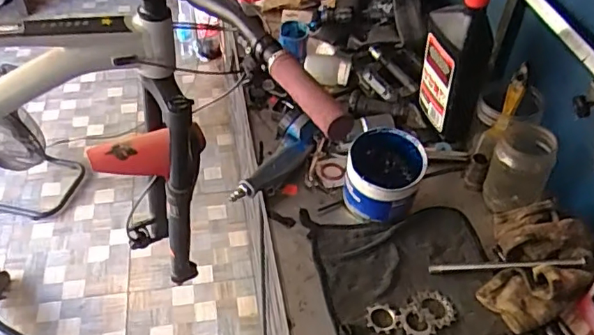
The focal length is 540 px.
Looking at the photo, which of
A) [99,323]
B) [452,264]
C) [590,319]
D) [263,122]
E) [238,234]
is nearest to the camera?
[590,319]

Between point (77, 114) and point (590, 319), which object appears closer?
point (590, 319)

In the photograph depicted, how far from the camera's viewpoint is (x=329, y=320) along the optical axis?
0.630m

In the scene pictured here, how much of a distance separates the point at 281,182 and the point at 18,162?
1.418 m

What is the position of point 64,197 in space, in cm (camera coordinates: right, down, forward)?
(-81.2, 10.6, 186.5)

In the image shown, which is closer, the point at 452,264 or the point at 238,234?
the point at 452,264

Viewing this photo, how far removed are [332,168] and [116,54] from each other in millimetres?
356

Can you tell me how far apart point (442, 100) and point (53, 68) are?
0.573 metres

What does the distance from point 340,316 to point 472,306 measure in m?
0.160

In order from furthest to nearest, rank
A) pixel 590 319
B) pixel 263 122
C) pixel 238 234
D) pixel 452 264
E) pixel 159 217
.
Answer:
pixel 238 234 → pixel 159 217 → pixel 263 122 → pixel 452 264 → pixel 590 319

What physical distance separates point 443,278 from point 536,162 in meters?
0.184

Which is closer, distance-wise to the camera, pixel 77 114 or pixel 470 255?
pixel 470 255

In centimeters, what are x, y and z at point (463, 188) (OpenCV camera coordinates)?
(24.1, 3.0, 79.2)

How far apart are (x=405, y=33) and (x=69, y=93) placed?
1672 millimetres

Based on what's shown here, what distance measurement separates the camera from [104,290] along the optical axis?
160.6 cm

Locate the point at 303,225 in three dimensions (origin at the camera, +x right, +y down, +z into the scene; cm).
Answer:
(0.9, 8.0, 74.3)

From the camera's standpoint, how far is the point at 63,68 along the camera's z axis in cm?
77.5

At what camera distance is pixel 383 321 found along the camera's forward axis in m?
0.635

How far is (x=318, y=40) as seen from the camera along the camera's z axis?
1021 mm

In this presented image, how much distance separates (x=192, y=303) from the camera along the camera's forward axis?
1593 mm

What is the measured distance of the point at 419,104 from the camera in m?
0.889

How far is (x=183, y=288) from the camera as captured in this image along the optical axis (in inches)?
63.71

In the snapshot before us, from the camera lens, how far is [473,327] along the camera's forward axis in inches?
24.87
